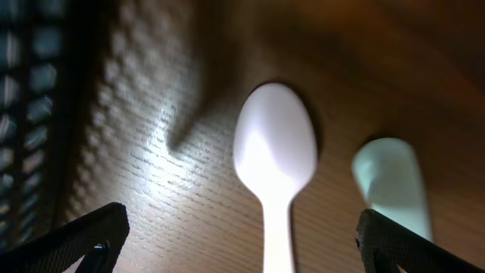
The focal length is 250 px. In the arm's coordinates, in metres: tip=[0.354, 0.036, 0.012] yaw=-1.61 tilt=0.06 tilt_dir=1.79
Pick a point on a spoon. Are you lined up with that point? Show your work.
Spoon: pixel (275, 143)
Spot straight below the gripper: (243, 183)
Offset right in the picture ≈ 0.013 m
Offset up in the picture ≈ 0.026 m
Picture right, in the arm's axes = (cos(yaw), sin(yaw)) = (cos(-1.61), sin(-1.61)) = (-0.039, -0.999)
Picture up, in the arm's axes = (-sin(yaw), cos(yaw)) = (0.999, -0.039)
Move = offset right × picture right + offset up × picture up = 0.013 × (-0.039, -0.999) + 0.026 × (0.999, -0.039) = (0.025, -0.014) m
Goal = tip + move = (0.354, 0.036) + (0.025, -0.014) = (0.379, 0.022) m
Distance to move = √(0.025² + (-0.014)²) = 0.029 m
Lined up (within 0.02 m)? 0.029 ≥ 0.02, so no
